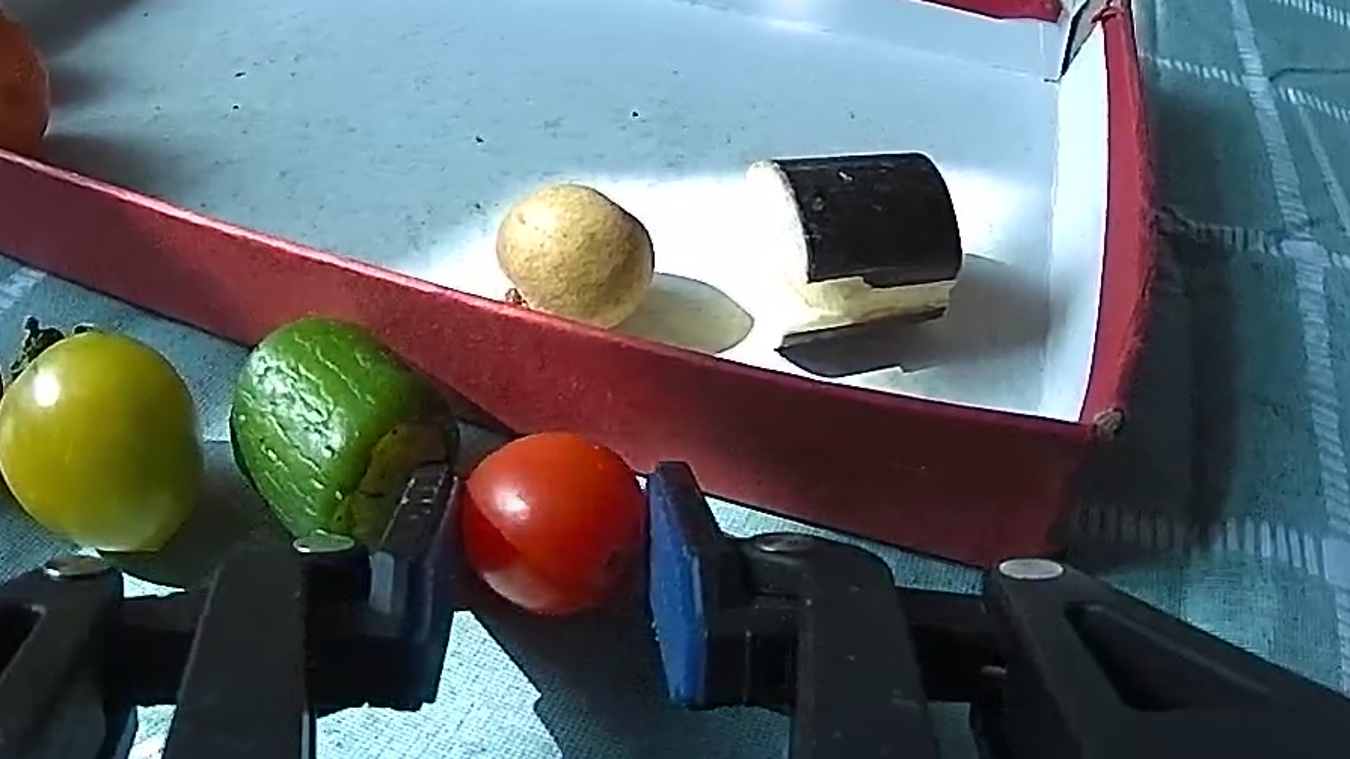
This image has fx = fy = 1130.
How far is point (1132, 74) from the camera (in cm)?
24.3
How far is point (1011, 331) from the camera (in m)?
0.218
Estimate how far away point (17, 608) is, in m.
0.080
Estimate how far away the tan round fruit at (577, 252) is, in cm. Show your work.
Actual size ≈ 2.9 cm
Edges: (500, 227), (651, 277)
Size in the image = √((651 - 500)² + (277 - 227)²) = 159 px
Depth = focal length × actual size / size in the image = 1130 × 2.9 / 159 = 20.6 cm
